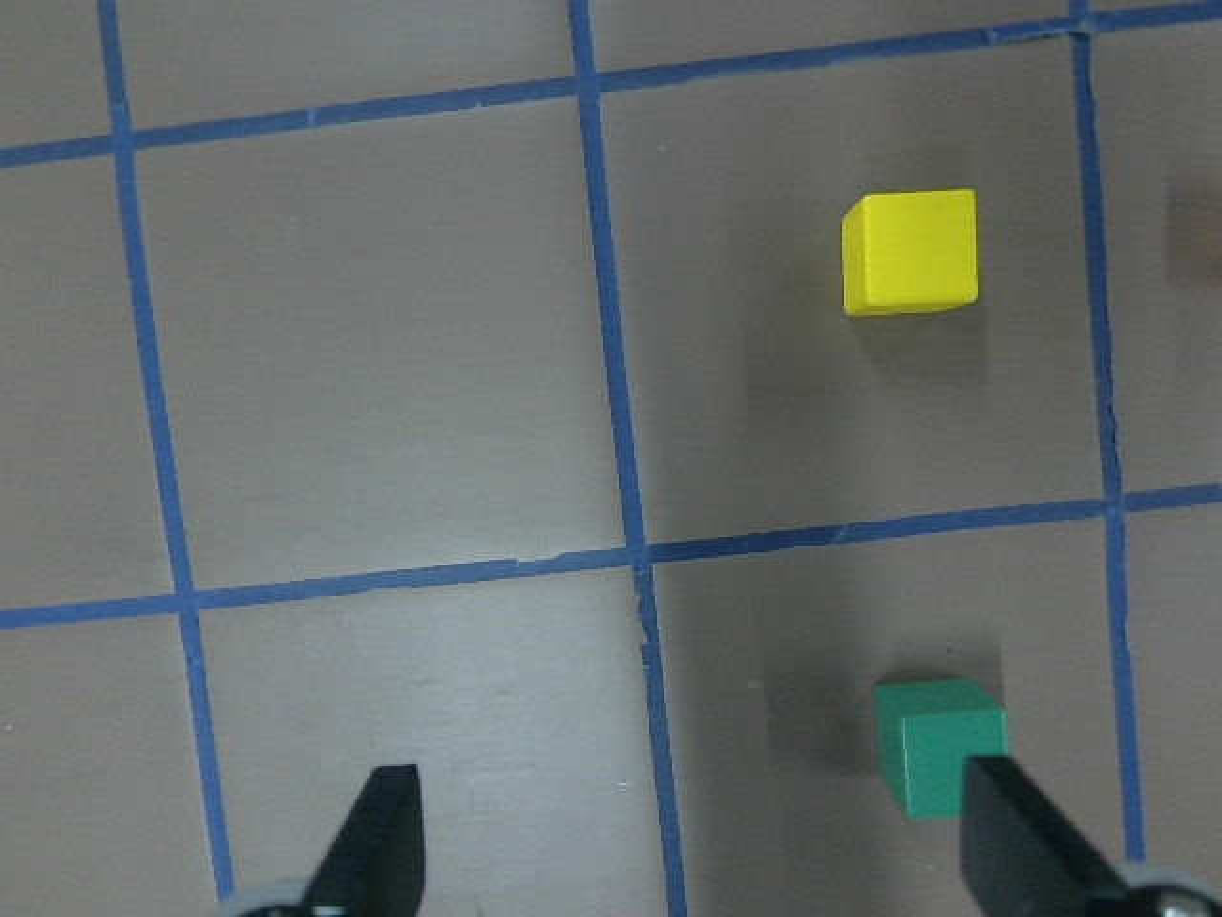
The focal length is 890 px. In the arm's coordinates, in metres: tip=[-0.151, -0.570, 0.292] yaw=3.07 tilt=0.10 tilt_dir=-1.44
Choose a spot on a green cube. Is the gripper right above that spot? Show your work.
Green cube: at (936, 725)
Going straight down, the gripper lands at: (657, 564)
Gap right in the picture ≈ 0.125 m
Gap up in the picture ≈ -0.070 m
Picture right, in the arm's axes = (cos(yaw), sin(yaw)) = (cos(3.07), sin(3.07)) = (-0.997, 0.072)
Picture up, in the arm's axes = (-sin(yaw), cos(yaw)) = (-0.072, -0.997)
Move = gap right × picture right + gap up × picture up = 0.125 × (-0.997, 0.072) + (-0.070) × (-0.072, -0.997) = (-0.120, 0.079) m
Goal = tip + move = (-0.151, -0.570) + (-0.120, 0.079) = (-0.271, -0.491) m
Length of the move = √((-0.120)² + 0.079²) = 0.144 m
Lined up (within 0.02 m)? 0.144 ≥ 0.02, so no
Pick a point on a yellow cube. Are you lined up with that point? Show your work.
Yellow cube: at (905, 243)
Going straight down, the gripper lands at: (657, 564)
Gap right in the picture ≈ 0.112 m
Gap up in the picture ≈ 0.148 m
Picture right, in the arm's axes = (cos(yaw), sin(yaw)) = (cos(3.07), sin(3.07)) = (-0.997, 0.072)
Picture up, in the arm's axes = (-sin(yaw), cos(yaw)) = (-0.072, -0.997)
Move = gap right × picture right + gap up × picture up = 0.112 × (-0.997, 0.072) + 0.148 × (-0.072, -0.997) = (-0.122, -0.139) m
Goal = tip + move = (-0.151, -0.570) + (-0.122, -0.139) = (-0.273, -0.709) m
Length of the move = √((-0.122)² + (-0.139)²) = 0.185 m
Lined up (within 0.02 m)? 0.185 ≥ 0.02, so no
